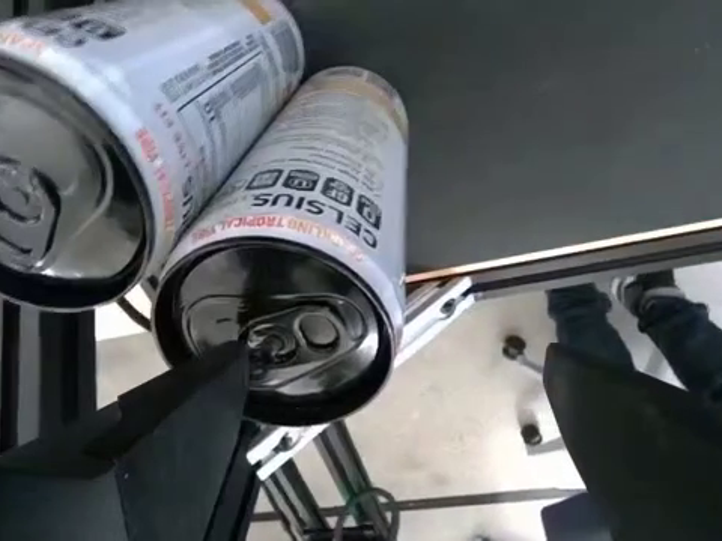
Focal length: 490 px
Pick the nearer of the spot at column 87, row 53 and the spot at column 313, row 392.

the spot at column 87, row 53

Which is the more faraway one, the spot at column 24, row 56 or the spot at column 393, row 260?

the spot at column 393, row 260

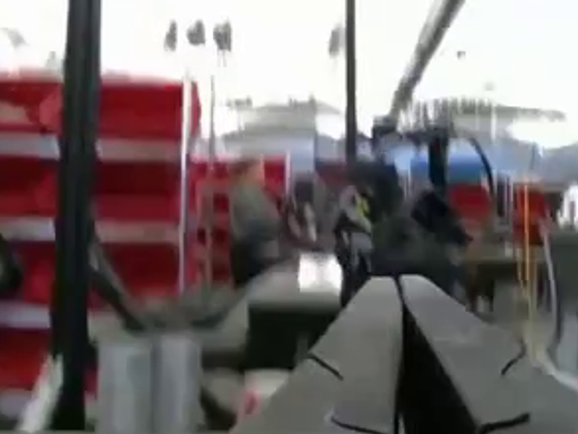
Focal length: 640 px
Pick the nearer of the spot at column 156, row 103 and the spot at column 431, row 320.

the spot at column 431, row 320

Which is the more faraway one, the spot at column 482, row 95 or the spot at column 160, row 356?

the spot at column 482, row 95

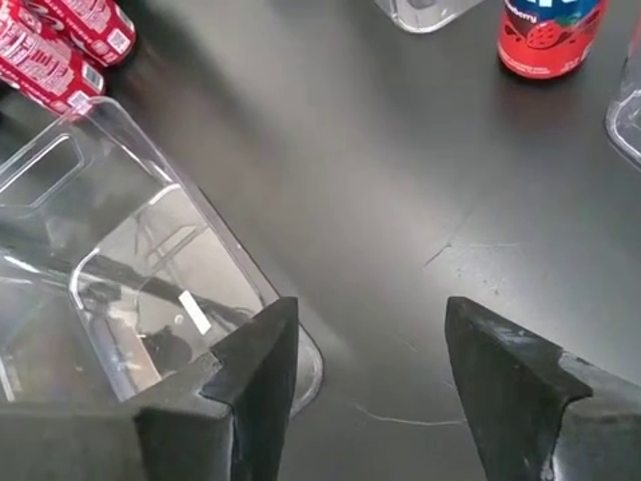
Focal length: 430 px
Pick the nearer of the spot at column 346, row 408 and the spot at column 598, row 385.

the spot at column 598, row 385

